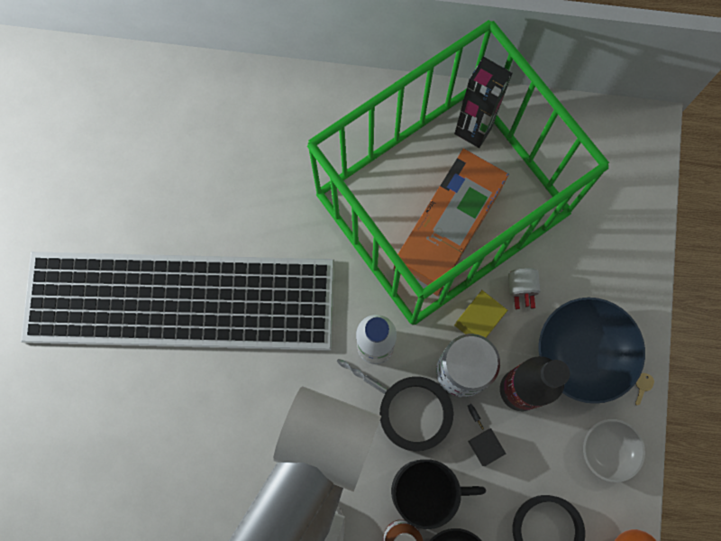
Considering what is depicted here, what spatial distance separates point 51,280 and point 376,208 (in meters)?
0.473

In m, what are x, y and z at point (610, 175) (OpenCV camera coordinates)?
(0.367, -0.139, 1.282)

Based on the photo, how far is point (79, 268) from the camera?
1.239m

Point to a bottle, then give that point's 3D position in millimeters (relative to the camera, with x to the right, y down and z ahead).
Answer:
(376,339), at (19, 85, 1074)

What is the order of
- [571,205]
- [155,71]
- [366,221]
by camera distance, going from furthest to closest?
[155,71], [571,205], [366,221]

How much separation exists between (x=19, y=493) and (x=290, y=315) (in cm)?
44.0

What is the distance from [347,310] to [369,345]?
0.145m

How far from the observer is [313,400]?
0.799 m

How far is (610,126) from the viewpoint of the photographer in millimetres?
1298

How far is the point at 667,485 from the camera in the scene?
2.042 metres

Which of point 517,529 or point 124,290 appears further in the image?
point 124,290

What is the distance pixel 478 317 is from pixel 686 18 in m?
0.466

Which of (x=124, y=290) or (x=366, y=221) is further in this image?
(x=124, y=290)

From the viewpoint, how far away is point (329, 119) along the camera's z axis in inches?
51.30

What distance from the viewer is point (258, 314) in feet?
4.023

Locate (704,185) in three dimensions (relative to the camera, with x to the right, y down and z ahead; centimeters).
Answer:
(86.5, -21.4, 219.9)

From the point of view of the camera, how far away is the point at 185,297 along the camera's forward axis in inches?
48.39

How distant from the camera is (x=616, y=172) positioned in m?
1.283
